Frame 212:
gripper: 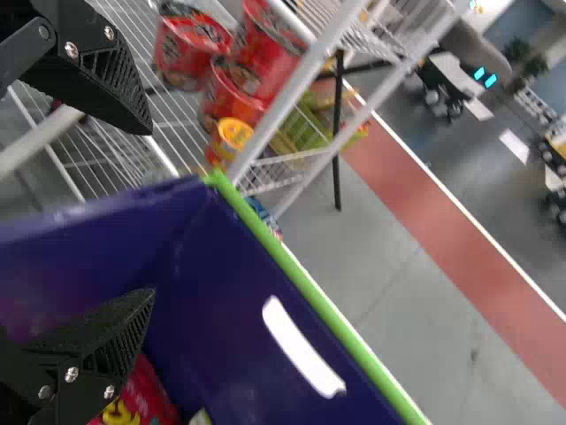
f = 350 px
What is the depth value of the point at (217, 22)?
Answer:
The point at (217, 22) sits about 69.4 cm away.
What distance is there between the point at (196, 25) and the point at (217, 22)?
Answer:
I'd say 6.6 cm.
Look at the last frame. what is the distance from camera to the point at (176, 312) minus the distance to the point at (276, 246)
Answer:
Looks like 9.0 cm.
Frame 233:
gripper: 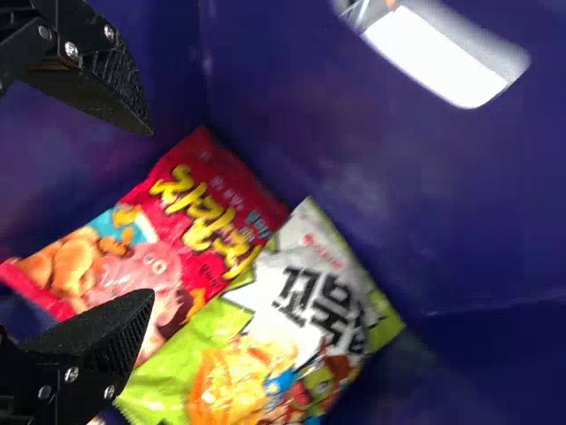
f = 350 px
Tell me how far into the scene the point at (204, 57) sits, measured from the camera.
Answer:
The camera is 31.9 cm from the point at (204, 57).
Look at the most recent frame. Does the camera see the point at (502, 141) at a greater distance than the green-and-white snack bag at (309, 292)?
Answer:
Nope.
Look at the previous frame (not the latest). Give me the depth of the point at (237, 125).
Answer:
About 58.4 cm.
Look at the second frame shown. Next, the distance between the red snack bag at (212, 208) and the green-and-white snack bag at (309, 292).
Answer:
Approximately 12.3 cm.
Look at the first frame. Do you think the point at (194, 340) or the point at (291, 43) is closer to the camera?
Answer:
The point at (194, 340) is closer.
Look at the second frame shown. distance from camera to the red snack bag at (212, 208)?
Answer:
The depth is 34.2 cm.
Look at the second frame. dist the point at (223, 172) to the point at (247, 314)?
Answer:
That's roughly 15.0 cm.
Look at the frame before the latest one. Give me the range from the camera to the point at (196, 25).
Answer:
Looks like 64.4 cm.
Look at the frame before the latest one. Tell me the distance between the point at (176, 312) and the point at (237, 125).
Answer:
Roughly 31.6 cm in a straight line.
